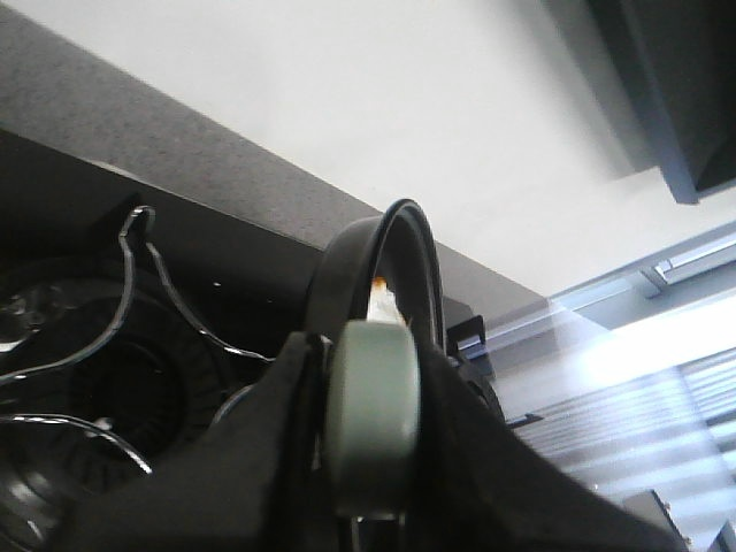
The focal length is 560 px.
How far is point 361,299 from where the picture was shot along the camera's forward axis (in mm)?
176

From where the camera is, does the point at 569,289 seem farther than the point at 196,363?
Yes

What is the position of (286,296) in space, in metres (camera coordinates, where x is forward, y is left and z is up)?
(0.505, 0.074, -0.041)

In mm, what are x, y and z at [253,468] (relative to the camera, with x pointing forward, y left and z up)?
(68, 14, -26)

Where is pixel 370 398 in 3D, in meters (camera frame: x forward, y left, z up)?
(0.094, 0.000, -0.025)

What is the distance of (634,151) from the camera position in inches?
29.02

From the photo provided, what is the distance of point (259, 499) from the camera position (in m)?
0.061

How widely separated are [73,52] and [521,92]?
1.334ft

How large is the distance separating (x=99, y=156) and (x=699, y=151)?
66.7 cm

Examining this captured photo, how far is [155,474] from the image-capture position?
6.6 centimetres

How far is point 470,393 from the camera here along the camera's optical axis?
9.7 cm

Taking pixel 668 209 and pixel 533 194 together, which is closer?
pixel 533 194

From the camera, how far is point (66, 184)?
0.360 meters

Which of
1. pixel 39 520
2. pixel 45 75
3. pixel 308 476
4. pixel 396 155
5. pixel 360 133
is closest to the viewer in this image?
pixel 308 476

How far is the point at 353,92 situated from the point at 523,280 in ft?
2.214

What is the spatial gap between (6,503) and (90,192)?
19.6 centimetres

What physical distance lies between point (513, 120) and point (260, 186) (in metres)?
0.285

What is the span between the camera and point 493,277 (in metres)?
1.013

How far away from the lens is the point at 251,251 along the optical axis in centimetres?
49.0

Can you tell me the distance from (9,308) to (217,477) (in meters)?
0.275

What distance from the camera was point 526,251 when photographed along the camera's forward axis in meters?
0.964

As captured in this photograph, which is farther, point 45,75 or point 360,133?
point 360,133

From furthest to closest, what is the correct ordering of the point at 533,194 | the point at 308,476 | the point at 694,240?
the point at 694,240 → the point at 533,194 → the point at 308,476
